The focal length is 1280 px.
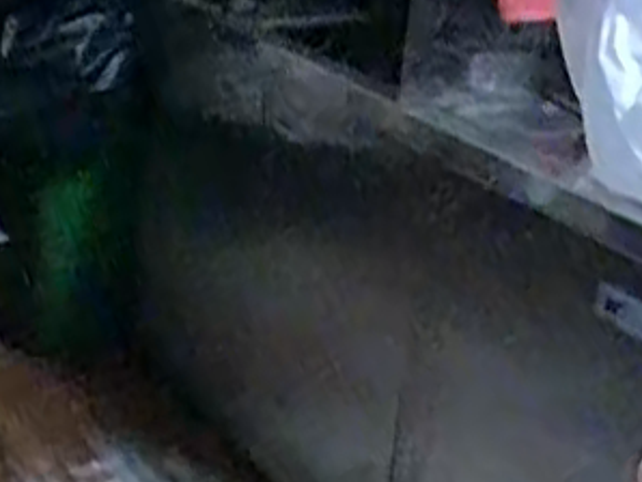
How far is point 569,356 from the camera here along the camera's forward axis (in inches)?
79.16

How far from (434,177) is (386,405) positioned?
14.53 inches

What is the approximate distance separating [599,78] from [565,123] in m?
0.341

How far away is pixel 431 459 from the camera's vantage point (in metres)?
1.943

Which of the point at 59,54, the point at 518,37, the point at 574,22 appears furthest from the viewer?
the point at 59,54

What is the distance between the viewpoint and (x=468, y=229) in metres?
1.831

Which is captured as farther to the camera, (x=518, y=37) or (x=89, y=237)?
(x=89, y=237)

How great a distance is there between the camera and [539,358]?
198.0 cm

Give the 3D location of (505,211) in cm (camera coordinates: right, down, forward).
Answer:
(26.6, -4.2, 186.7)

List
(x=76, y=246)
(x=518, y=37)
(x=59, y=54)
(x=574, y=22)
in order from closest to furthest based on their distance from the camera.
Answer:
(x=574, y=22)
(x=518, y=37)
(x=59, y=54)
(x=76, y=246)

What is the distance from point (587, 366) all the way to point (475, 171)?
420mm

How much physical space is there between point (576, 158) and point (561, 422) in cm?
41.9

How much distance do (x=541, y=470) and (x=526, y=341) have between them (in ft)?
0.718

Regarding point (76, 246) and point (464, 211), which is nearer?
point (464, 211)

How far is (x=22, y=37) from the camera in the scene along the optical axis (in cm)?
221.5

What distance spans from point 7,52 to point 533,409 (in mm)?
1056

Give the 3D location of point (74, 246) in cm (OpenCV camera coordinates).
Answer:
(-52.6, 1.2, 271.5)

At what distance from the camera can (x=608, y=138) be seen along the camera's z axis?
1.544 m

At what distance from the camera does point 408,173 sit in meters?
1.733

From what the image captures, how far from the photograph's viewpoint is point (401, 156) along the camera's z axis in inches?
69.15

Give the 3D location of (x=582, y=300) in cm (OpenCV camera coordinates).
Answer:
(39.9, 9.0, 198.0)

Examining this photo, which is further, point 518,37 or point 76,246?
point 76,246

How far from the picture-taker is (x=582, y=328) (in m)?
2.005
